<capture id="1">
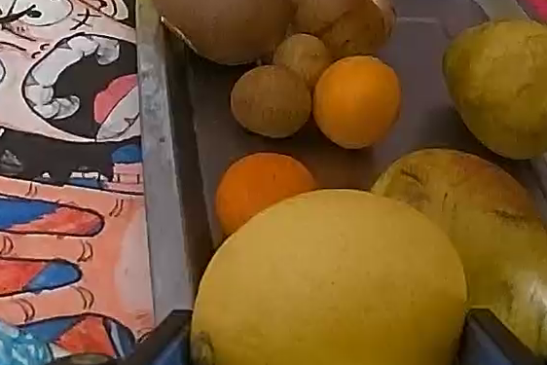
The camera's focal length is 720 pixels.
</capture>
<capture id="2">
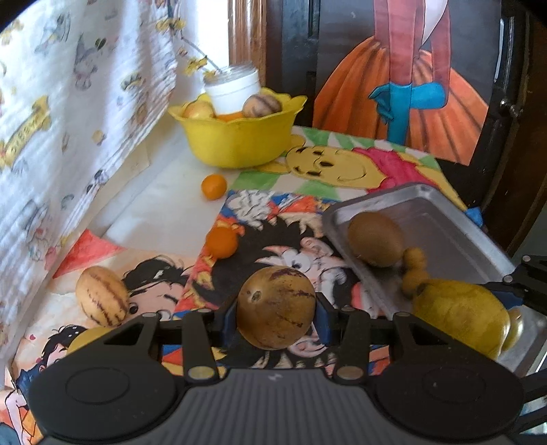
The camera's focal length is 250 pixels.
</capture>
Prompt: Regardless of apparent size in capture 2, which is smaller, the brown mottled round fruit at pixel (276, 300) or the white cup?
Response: The brown mottled round fruit

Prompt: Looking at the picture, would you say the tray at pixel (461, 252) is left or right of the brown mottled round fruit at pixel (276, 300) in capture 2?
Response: Right

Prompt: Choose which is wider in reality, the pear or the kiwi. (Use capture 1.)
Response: The pear

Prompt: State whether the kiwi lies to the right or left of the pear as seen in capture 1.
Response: Left

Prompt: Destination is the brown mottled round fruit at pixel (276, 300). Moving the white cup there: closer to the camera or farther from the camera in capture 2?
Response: Closer

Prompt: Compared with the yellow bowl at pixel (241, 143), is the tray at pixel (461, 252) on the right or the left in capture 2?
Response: Right

